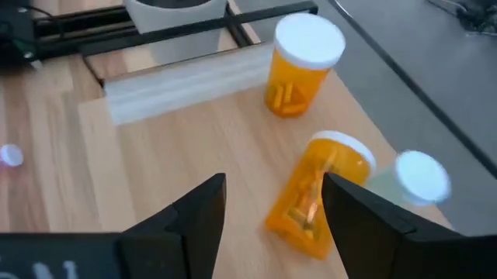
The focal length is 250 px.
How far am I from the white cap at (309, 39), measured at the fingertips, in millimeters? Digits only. 98
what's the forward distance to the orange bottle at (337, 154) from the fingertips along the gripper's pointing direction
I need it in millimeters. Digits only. 45
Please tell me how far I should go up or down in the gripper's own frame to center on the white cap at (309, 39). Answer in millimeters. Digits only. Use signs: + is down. -59
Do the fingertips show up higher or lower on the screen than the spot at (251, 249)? higher
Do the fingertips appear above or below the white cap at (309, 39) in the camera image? below
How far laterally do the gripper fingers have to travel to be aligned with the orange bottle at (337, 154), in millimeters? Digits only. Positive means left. -41
